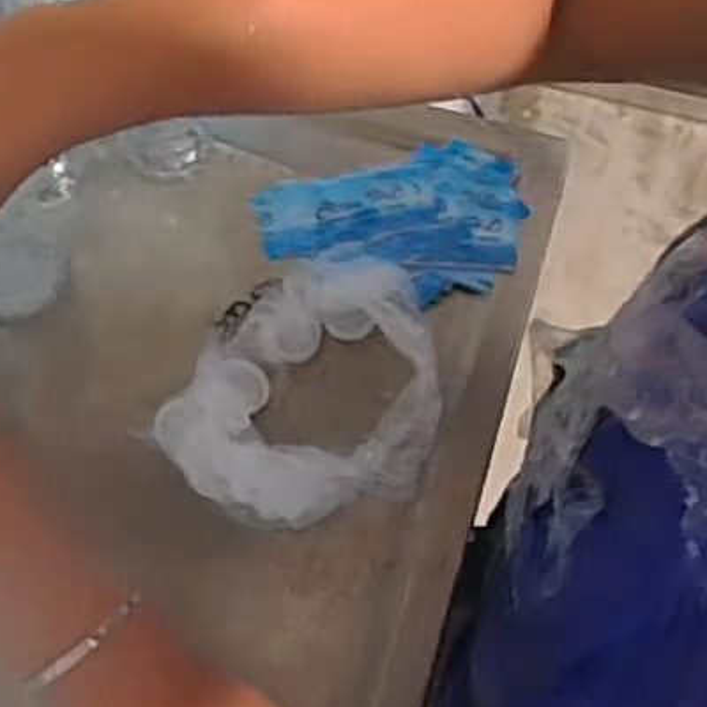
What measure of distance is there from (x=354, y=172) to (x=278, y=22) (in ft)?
0.900

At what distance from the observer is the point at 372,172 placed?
632 millimetres

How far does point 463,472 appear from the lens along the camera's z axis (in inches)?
22.64

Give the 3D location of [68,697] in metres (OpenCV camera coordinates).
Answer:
(-0.097, 0.116, 0.340)

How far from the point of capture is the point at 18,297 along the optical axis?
22.86 inches

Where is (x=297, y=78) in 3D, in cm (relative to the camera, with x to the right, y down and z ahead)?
(-2.1, -10.4, 38.2)

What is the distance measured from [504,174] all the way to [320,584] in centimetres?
28.0

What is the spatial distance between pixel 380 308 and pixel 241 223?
0.114 metres

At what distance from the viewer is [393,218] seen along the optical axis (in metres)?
0.619

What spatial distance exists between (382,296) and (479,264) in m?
0.068

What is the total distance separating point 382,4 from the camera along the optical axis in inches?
14.84

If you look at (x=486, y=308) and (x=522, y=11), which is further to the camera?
(x=486, y=308)

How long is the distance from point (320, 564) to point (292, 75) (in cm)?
26.8

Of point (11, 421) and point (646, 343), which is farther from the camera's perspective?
point (11, 421)

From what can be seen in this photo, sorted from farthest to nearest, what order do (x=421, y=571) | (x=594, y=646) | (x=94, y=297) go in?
(x=94, y=297) > (x=421, y=571) > (x=594, y=646)

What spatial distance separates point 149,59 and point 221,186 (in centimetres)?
28.0

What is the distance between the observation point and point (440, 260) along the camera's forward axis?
0.606 m

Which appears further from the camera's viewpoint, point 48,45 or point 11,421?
point 11,421

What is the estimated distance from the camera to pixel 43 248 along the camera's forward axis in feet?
1.948

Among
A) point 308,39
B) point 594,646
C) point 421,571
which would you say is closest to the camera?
point 594,646

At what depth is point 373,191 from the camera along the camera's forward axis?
0.628m

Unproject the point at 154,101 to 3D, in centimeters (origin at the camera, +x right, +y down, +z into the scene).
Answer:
(-7.0, -8.9, 35.4)

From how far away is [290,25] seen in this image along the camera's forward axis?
36.8cm
